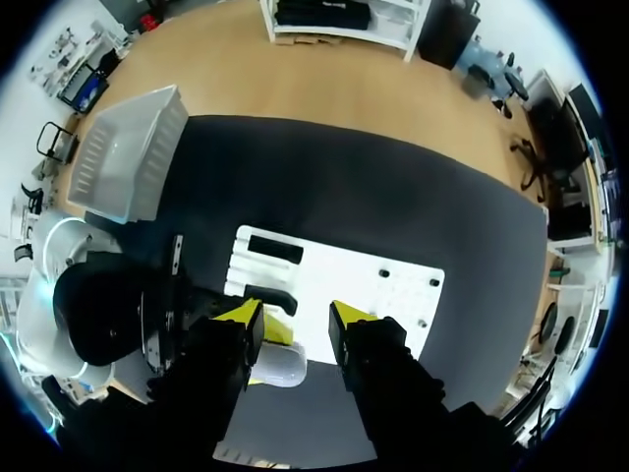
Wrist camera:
Input: What's the range from the camera to the surface at 303,88 in centimetres? No need to be exact.
Output: The camera sees the surface at 303,88 at a depth of 115 cm.
Input: Let me check the distance from the surface at 144,129 to the surface at 414,163. (Unit: centimetres) No need to be exact.
Output: The real-world distance between the surface at 144,129 and the surface at 414,163 is approximately 54 cm.
Input: Give me the range from the camera to the surface at 267,303. (Unit: centimetres) No need to be exact.
Output: Seen from the camera, the surface at 267,303 lies at a depth of 23 cm.
